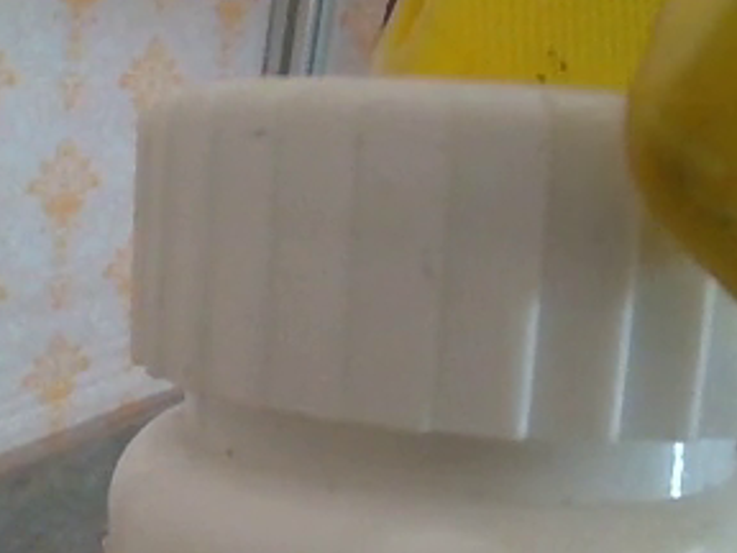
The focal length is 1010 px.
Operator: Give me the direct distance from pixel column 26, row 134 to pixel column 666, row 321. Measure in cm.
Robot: 58.8
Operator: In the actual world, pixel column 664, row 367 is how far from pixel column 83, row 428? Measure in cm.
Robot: 66.3
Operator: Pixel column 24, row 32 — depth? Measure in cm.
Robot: 57.4
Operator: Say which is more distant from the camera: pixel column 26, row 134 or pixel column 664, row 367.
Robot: pixel column 26, row 134
